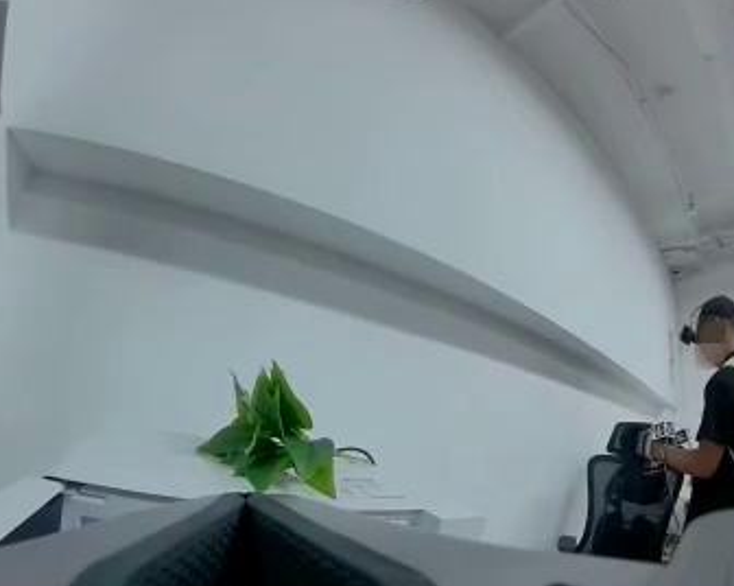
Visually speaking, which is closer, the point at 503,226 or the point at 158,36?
the point at 158,36

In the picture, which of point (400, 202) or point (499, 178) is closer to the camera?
point (400, 202)

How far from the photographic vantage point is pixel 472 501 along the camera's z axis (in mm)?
1036

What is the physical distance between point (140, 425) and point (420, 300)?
0.81m

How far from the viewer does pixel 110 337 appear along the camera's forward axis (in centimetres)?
51.0

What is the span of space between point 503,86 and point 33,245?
169.3 cm

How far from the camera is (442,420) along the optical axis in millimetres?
990

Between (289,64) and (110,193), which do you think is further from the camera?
(289,64)

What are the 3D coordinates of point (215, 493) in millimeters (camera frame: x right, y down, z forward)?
(-114, 165, 218)

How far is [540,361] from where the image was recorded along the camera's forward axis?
1368 millimetres

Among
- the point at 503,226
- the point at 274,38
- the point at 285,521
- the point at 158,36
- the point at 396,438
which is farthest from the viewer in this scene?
the point at 503,226

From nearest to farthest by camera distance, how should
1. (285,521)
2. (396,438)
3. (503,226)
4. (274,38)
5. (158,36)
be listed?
1. (285,521)
2. (158,36)
3. (274,38)
4. (396,438)
5. (503,226)

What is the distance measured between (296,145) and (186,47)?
33.2 centimetres

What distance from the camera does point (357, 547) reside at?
0.07 metres

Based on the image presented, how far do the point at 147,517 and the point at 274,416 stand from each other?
260 mm

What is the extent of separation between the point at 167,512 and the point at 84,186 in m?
0.76

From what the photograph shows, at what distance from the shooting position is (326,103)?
2.425 ft

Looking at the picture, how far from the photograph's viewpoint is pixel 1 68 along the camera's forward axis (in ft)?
0.89

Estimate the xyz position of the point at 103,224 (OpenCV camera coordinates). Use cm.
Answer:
(-53.1, -16.7, 54.0)

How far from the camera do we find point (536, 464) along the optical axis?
1.28 metres

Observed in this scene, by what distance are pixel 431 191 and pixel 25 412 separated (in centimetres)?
106.1

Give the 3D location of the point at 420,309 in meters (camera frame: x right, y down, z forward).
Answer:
(0.156, 0.046, 1.003)

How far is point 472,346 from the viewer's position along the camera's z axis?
3.671 ft
